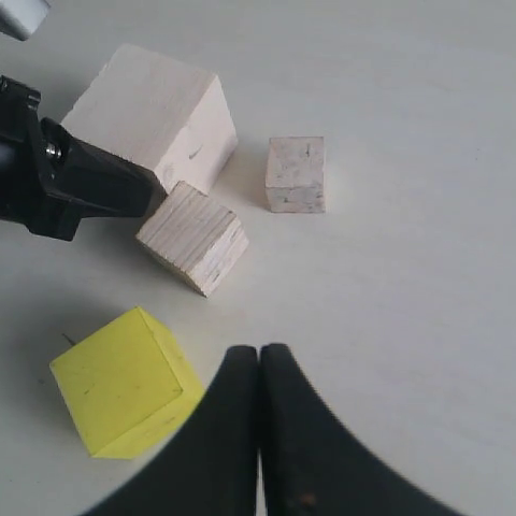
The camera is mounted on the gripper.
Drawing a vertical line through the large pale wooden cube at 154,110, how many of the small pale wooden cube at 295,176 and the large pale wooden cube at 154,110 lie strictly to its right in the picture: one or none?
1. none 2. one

2. one

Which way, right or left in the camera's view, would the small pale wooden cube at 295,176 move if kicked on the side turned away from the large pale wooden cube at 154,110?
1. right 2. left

2. left

